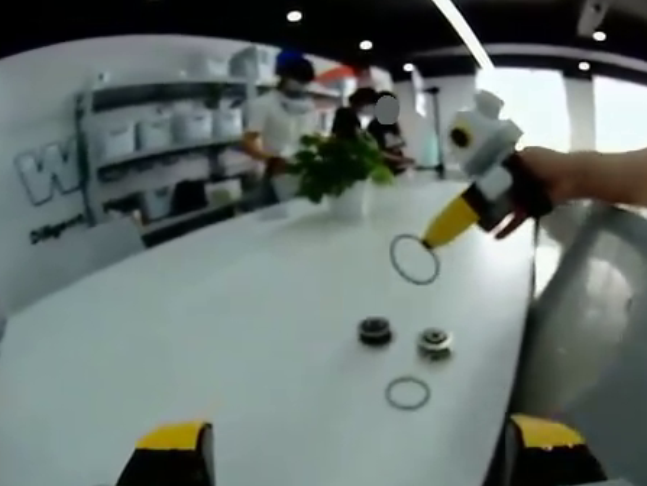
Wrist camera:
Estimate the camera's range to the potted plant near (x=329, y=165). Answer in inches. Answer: Close to 37.9 in.
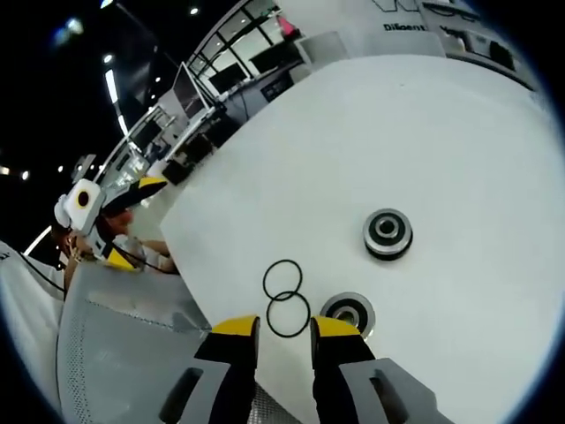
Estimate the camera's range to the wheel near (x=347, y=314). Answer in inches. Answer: Close to 4.5 in.
